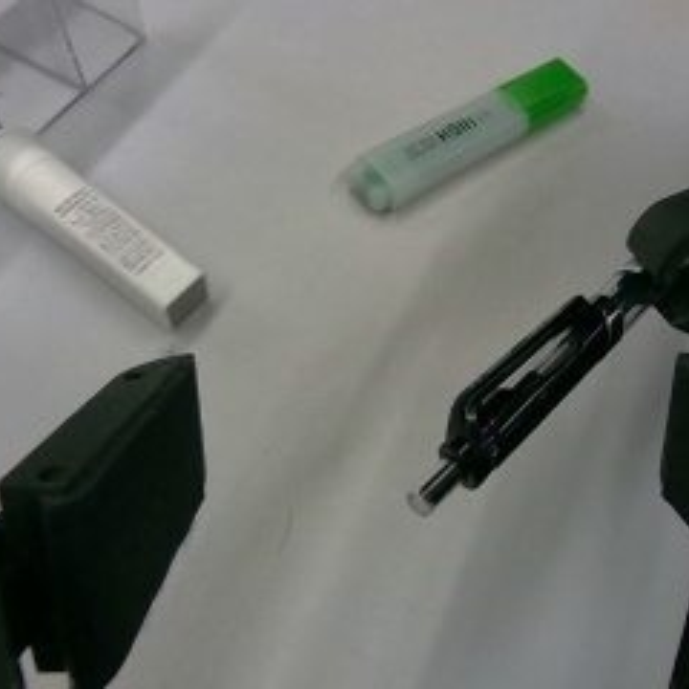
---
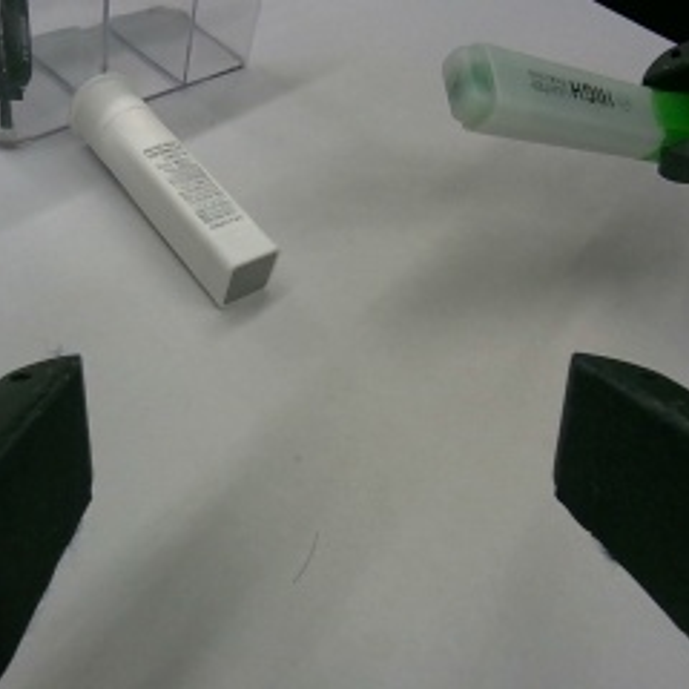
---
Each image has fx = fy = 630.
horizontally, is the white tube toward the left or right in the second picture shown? left
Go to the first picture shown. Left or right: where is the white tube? left
